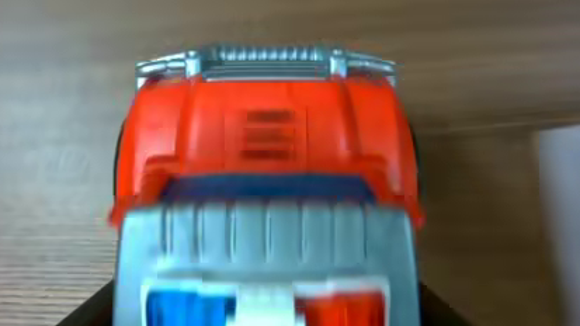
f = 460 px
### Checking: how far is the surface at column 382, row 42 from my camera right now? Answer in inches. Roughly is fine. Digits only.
8

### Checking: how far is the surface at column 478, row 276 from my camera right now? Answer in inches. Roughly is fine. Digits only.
8

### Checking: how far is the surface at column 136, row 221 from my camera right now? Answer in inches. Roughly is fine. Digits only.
3

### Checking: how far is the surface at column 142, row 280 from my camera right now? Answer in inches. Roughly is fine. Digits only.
3

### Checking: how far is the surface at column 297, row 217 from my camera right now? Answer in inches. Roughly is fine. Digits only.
3

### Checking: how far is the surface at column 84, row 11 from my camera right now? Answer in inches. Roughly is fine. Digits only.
8

